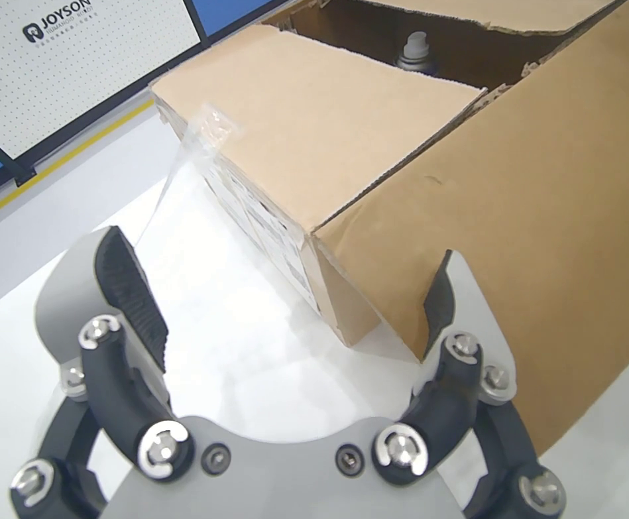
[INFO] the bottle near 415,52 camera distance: 28.4cm.
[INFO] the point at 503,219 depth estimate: 14.0cm.
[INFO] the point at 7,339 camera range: 33.3cm.
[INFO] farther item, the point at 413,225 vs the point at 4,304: The point at 4,304.
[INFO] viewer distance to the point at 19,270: 131.3cm.
